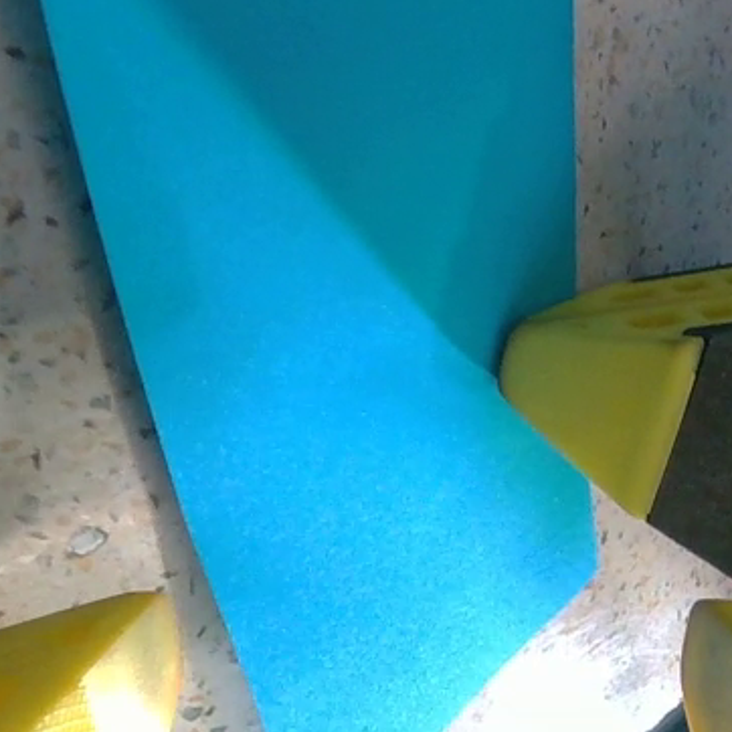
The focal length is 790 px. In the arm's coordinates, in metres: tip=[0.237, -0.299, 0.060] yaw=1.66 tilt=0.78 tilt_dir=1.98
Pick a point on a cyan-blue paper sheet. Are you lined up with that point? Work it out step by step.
Cyan-blue paper sheet: pixel (312, 59)
Where the gripper would land if lowered vertically: (231, 512)
Offset right in the image: about 0.018 m
Offset up in the image: about 0.070 m
Image right, in the arm's axes = (cos(yaw), sin(yaw)) = (cos(1.66), sin(1.66)) = (-0.089, 0.996)
Image up, in the arm's axes = (-sin(yaw), cos(yaw)) = (-0.996, -0.089)
Move = offset right * image right + offset up * image up = 0.018 * (-0.089, 0.996) + 0.070 * (-0.996, -0.089) = (-0.071, 0.012) m
Target = tip + move = (0.237, -0.299) + (-0.071, 0.012) = (0.166, -0.287) m
Distance to move = sqrt((-0.071)^2 + 0.012^2) = 0.072 m
Lined up (within 0.02 m)? 0.072 >= 0.02, so no
